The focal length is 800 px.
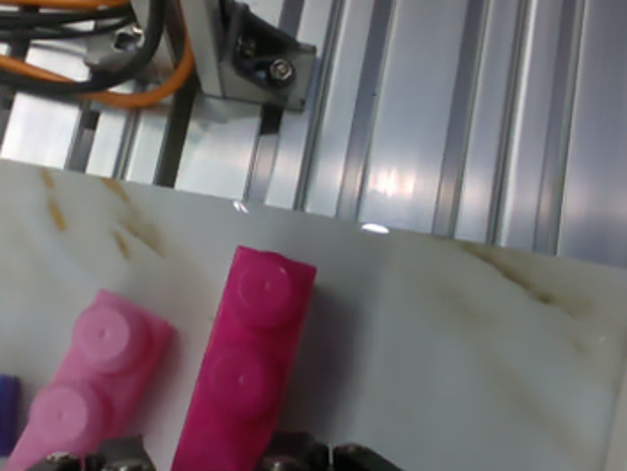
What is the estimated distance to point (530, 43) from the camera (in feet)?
1.188

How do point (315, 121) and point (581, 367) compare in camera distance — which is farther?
point (315, 121)

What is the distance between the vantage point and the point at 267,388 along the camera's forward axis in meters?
0.268

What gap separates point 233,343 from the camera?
0.274 meters

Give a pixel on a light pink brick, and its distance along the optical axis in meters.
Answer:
(89, 383), 0.290 meters

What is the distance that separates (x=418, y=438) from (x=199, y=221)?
12.3 centimetres

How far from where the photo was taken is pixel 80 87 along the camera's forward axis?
13.32 inches

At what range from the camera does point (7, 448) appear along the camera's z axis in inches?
11.79

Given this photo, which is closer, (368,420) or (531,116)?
(368,420)

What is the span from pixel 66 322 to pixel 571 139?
224 millimetres

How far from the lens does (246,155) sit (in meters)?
0.345

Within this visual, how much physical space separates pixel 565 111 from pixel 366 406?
15.1 centimetres

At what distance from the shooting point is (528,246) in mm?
341

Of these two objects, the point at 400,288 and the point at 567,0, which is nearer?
the point at 400,288

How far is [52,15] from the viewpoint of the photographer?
34.9cm

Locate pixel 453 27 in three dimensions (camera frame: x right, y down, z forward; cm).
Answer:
(6.1, -9.1, 36.2)

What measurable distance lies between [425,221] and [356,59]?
0.078 m

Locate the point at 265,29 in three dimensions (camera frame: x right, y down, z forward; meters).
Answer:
(-0.020, -0.086, 0.332)

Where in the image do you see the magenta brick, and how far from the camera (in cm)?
[249,354], 26.7 cm
